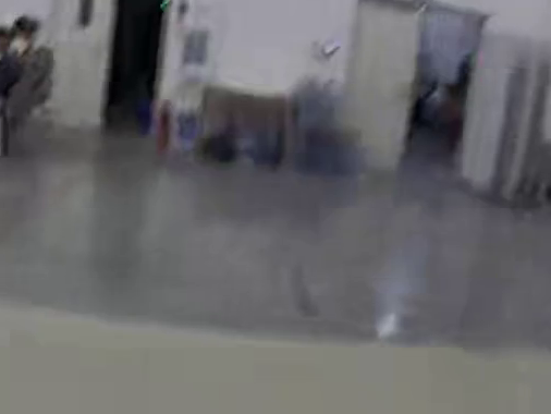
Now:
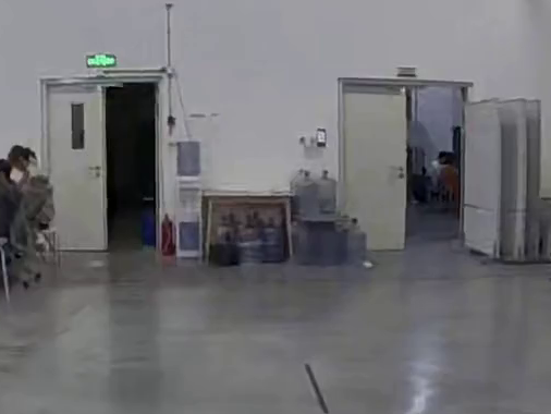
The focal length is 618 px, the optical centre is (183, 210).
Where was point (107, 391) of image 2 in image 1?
[91, 268]
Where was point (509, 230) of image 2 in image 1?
[505, 168]
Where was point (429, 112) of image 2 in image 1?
[439, 40]
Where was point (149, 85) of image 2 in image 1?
out of view
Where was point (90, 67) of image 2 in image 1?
out of view
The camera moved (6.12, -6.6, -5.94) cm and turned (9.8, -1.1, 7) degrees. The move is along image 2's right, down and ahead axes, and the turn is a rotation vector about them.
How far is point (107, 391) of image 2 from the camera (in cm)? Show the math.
In image 1: (91, 268)
Lens distortion: too large to triangulate
Depth by eye ≈ 301.5 cm
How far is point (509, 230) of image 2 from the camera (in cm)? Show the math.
In image 1: (505, 168)
Lens distortion: too large to triangulate
Depth by eye ≈ 632.9 cm
